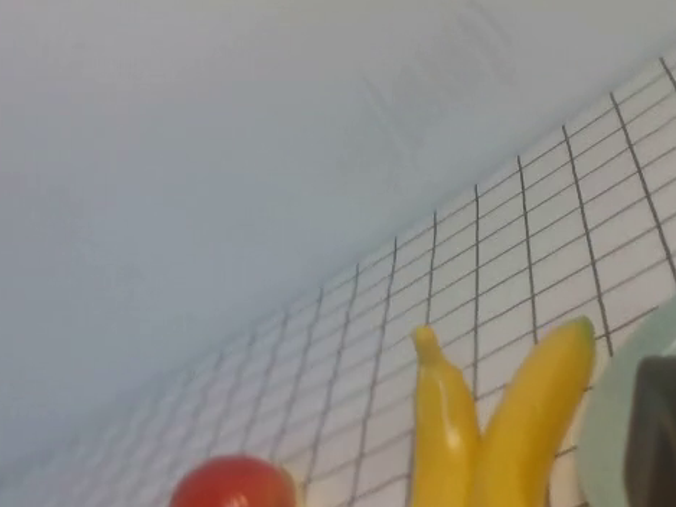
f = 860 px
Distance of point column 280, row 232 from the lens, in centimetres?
Around 79.3 centimetres.
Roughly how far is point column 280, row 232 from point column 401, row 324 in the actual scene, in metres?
Close to 0.198 metres.
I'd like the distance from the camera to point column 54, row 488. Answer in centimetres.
Estimated at 76.9 centimetres.
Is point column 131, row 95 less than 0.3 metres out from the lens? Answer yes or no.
no
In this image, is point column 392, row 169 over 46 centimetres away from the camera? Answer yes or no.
yes
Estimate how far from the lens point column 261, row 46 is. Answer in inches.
Roughly 27.8 inches.
